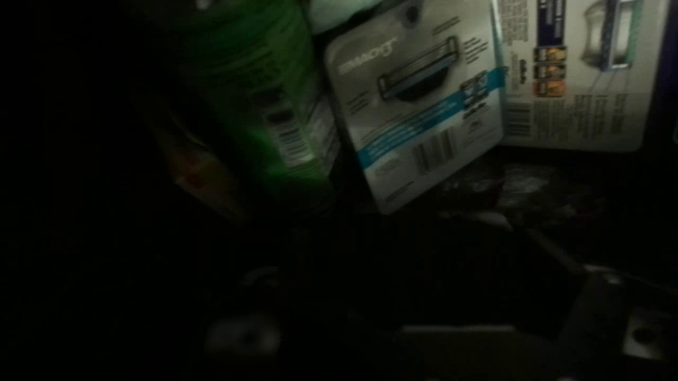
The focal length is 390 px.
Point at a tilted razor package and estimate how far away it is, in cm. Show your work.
Position in the image: (418, 106)
Edge pixels: (342, 127), (502, 54)
Apparent span = √((502 − 342)² + (127 − 54)²) = 176 px
True span ≈ 10.3 cm
Depth = focal length × true span / apparent span = 390 × 10.3 / 176 = 22.8 cm
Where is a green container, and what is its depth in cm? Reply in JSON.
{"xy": [281, 132], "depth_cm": 19.2}
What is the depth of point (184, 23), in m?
0.14
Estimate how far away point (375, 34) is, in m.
0.19
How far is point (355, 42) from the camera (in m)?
0.19
